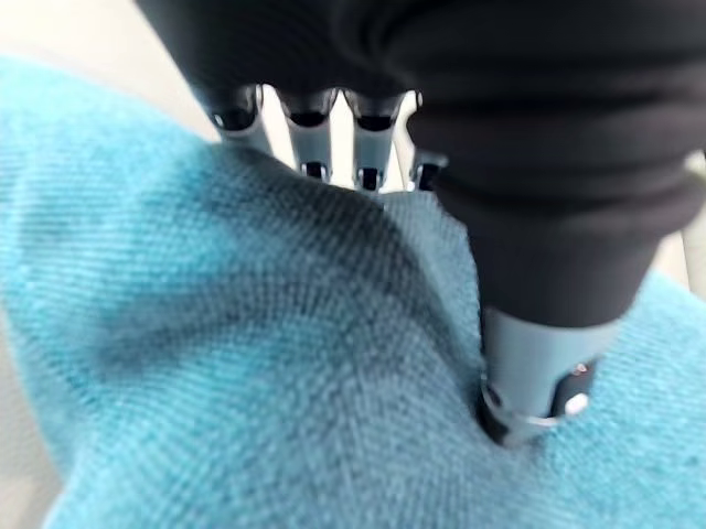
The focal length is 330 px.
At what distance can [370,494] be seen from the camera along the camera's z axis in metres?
0.069

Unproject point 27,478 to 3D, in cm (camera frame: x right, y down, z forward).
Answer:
(-10.4, 6.3, 10.1)

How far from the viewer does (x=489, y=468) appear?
0.083 meters

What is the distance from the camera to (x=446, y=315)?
9.7cm

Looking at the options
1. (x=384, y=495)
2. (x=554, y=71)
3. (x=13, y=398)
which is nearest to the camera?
(x=554, y=71)

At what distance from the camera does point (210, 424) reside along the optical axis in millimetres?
75

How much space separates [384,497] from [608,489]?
0.233 ft

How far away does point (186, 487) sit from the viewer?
0.069m

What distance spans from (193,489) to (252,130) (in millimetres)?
102

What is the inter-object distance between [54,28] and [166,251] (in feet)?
0.476

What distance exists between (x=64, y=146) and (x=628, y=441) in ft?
0.681

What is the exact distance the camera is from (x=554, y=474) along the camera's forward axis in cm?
9.1

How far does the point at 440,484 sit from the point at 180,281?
8.3cm

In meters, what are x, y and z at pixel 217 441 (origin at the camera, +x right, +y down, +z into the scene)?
(-0.031, 0.036, 0.073)

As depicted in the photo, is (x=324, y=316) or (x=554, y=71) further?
(x=324, y=316)

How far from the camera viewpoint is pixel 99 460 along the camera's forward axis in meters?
0.082

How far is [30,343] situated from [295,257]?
0.288ft

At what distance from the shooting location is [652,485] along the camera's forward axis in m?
0.095

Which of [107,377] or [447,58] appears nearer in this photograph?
[447,58]

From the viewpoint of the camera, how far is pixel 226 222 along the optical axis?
0.098 metres

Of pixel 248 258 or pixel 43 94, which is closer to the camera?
pixel 248 258

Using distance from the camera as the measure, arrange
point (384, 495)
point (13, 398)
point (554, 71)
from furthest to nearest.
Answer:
point (13, 398) → point (384, 495) → point (554, 71)

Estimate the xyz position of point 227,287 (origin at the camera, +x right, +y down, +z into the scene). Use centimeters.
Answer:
(-3.6, 0.3, 9.0)
